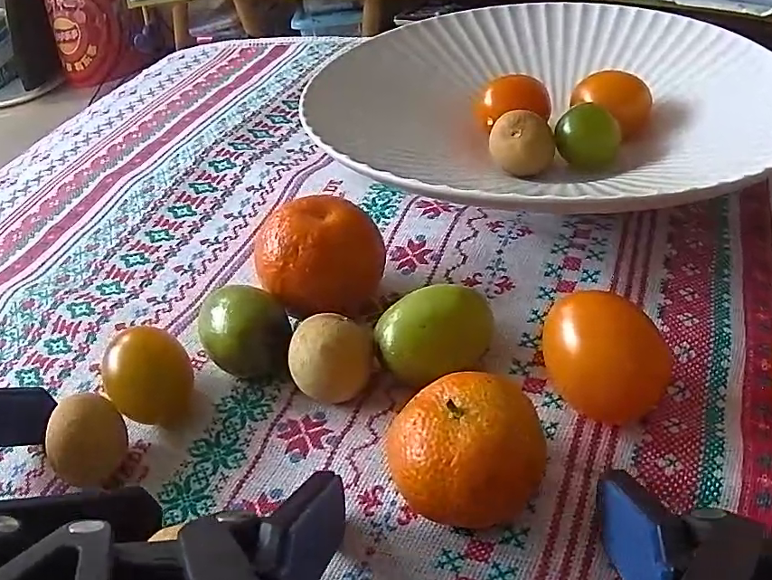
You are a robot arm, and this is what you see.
The green round fruit seen at x=586, y=136 has a width of 2.6 cm.
The camera sees the white ribbed plate at a depth of 28.3 cm.
The range from the camera to the green round fruit seen at x=586, y=136 is 25.2 cm.
